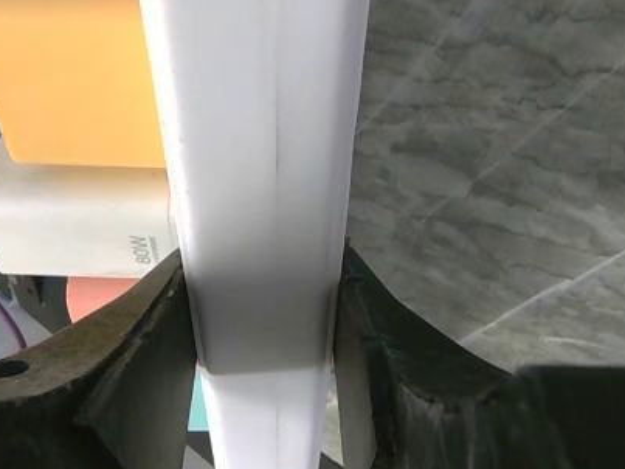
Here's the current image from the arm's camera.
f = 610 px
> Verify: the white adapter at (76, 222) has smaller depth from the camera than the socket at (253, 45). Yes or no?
no
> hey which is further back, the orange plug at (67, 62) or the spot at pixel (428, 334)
orange plug at (67, 62)
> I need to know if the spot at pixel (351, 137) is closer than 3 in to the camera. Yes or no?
no
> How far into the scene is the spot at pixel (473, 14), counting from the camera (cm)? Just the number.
15.1
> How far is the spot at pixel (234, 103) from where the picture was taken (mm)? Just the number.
91
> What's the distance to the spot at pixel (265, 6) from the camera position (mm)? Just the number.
81
